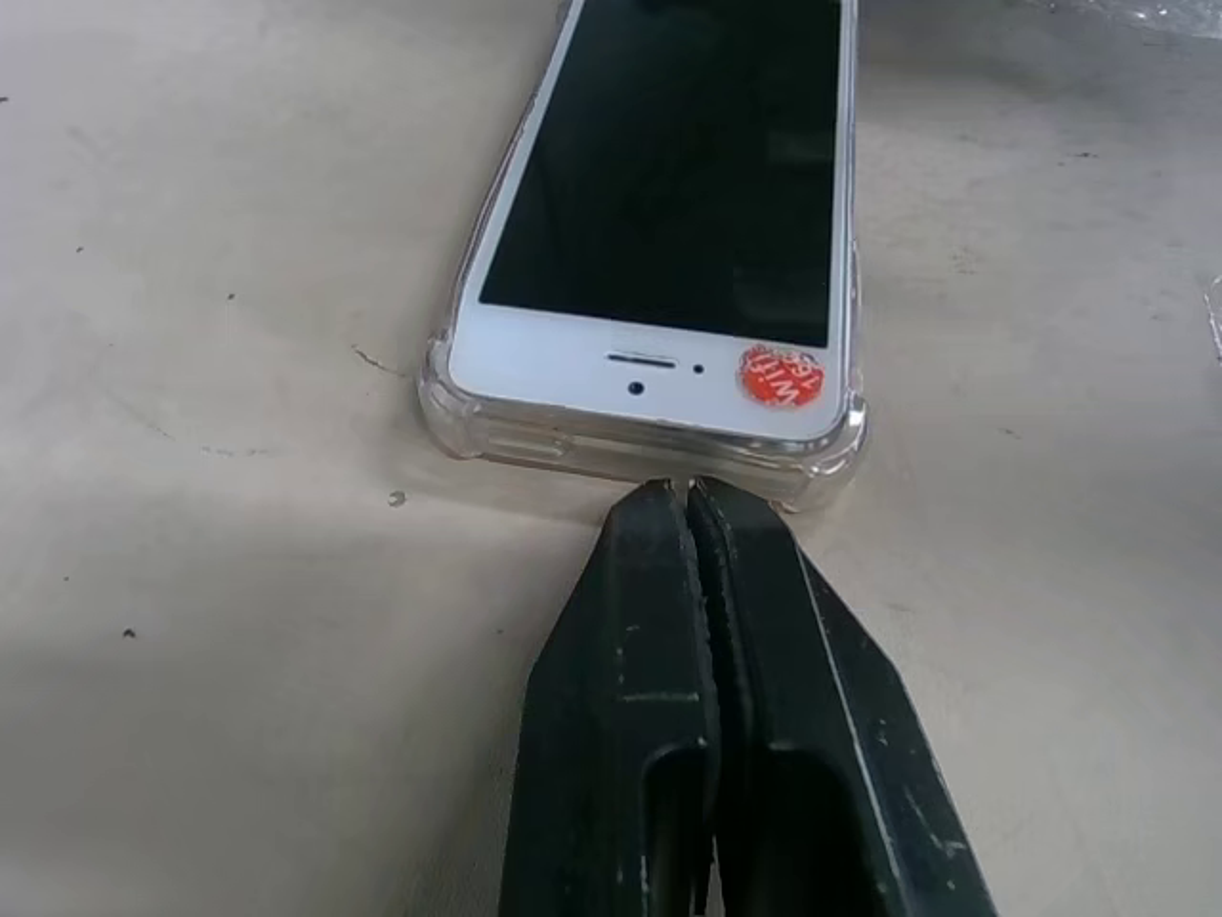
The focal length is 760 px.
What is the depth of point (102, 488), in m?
0.102
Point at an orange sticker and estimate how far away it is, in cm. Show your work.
Pixel: (778, 377)
Opposite edges: (738, 370), (821, 387)
Size in pixels = √((821 - 738)² + (387 - 370)²) = 85 px
True size ≈ 1.1 cm
Distance = focal length × true size / size in pixels = 760 × 1.1 / 85 = 9.8 cm
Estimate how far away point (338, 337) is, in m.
0.116
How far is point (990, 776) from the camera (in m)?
0.084
